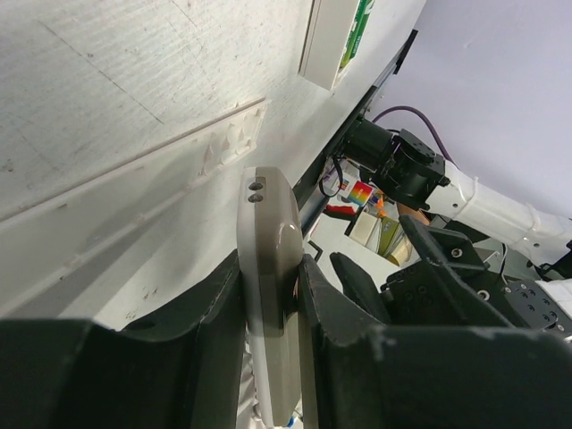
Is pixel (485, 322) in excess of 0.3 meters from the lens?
no

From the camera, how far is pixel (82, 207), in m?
0.095

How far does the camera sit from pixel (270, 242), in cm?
11.7

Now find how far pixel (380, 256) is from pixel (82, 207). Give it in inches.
118.1

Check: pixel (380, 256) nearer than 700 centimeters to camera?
yes

